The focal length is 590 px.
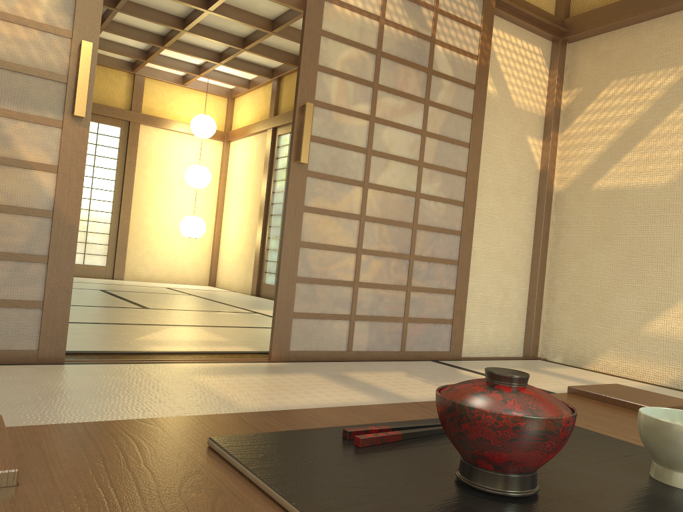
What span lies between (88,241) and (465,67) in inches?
245

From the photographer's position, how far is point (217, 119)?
9007mm

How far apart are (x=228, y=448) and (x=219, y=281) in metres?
8.65

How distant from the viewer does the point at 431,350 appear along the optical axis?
3520 millimetres

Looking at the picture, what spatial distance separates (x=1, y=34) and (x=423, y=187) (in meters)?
2.18

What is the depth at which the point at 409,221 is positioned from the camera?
11.1ft

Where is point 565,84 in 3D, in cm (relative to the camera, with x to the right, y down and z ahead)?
(158, -121, 417)

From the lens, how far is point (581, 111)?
405 cm

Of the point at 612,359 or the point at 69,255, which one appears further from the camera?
the point at 612,359

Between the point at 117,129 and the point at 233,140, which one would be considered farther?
the point at 233,140

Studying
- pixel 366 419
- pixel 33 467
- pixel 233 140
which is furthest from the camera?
pixel 233 140

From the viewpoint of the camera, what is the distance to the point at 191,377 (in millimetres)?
2341

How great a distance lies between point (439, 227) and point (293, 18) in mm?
3423

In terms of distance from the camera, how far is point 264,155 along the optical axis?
316 inches

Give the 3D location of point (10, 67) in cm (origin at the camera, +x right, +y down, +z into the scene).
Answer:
(-126, -72, 225)

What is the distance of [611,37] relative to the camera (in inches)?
154

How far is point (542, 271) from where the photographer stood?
13.5 ft

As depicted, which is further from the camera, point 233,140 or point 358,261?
point 233,140

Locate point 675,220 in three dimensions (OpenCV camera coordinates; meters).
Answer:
(1.95, -0.21, 3.46)

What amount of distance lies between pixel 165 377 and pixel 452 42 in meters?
2.51

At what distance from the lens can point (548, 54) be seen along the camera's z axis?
4.16 meters

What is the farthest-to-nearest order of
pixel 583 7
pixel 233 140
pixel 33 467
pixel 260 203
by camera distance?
pixel 233 140 > pixel 260 203 > pixel 583 7 > pixel 33 467

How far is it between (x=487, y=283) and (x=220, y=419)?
3518 millimetres
